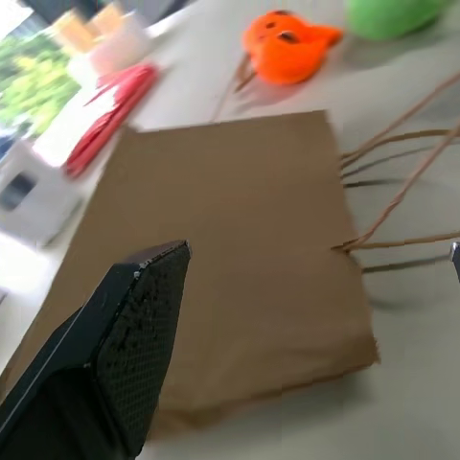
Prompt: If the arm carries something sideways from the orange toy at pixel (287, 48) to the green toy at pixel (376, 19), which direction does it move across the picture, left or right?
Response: Right.

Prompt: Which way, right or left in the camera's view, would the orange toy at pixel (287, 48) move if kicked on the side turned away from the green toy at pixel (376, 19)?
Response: Right.

